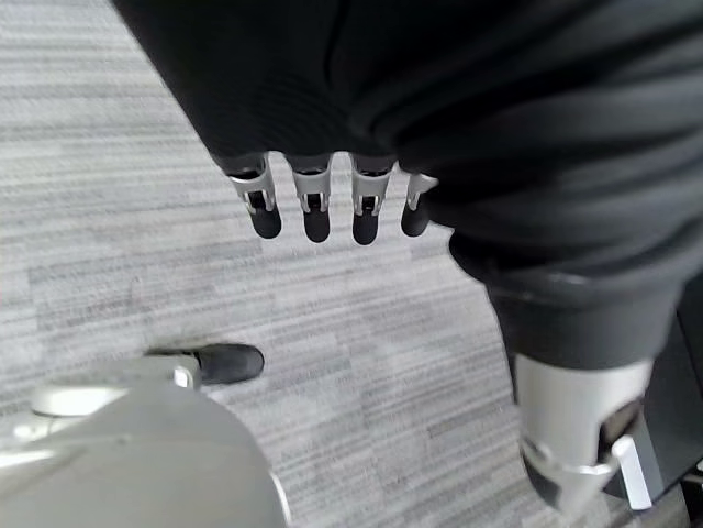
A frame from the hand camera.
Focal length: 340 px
Of the two, pixel (x=204, y=75) and pixel (x=130, y=167), the one nearest the camera is pixel (x=204, y=75).
The estimated depth of pixel (x=385, y=354) from the camera is 27.3 inches.
In the depth comparison of pixel (x=45, y=441) and pixel (x=89, y=189), the closer one is pixel (x=45, y=441).
From the lens, pixel (x=367, y=228) is about 7.6 inches away.
Pixel (x=45, y=441) and pixel (x=130, y=167) sit about 20.3 inches from each other.
Pixel (x=483, y=409) sits 30.1 inches from the camera.
